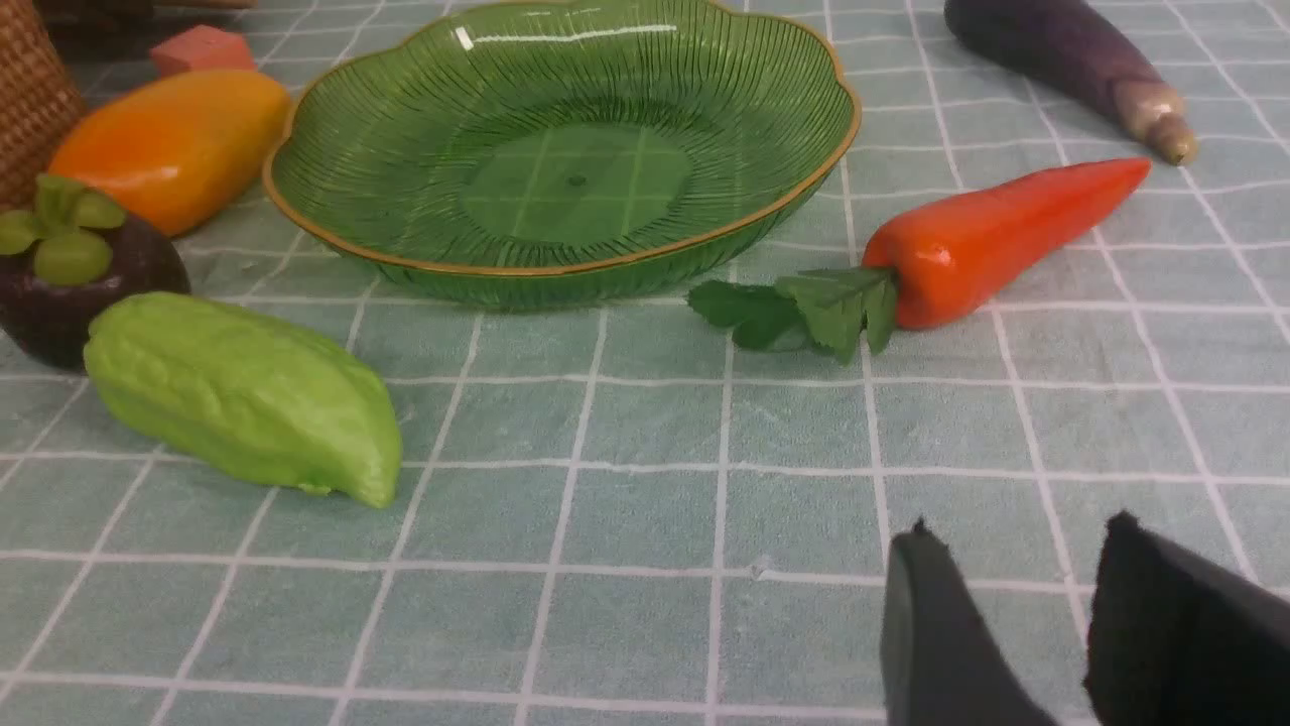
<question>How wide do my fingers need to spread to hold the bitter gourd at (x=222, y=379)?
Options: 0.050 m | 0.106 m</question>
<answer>0.050 m</answer>
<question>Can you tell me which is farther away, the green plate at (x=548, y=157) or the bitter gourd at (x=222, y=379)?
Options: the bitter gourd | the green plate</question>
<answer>the green plate</answer>
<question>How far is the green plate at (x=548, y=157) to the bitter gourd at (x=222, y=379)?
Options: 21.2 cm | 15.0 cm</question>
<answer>21.2 cm</answer>
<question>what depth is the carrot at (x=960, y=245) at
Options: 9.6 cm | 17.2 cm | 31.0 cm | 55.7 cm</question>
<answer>31.0 cm</answer>
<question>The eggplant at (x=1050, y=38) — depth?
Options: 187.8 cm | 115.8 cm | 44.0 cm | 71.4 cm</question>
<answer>44.0 cm</answer>
